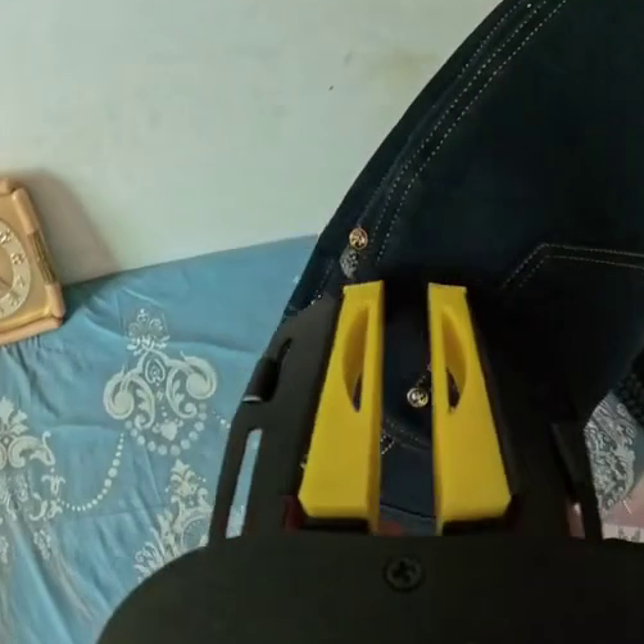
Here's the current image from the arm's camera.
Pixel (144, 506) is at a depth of 517 mm.
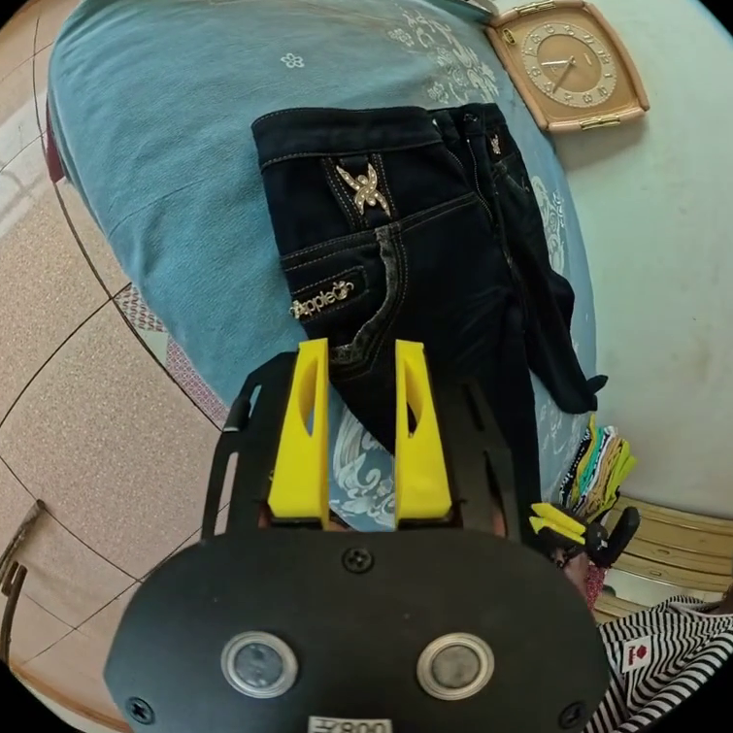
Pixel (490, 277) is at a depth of 383 mm.
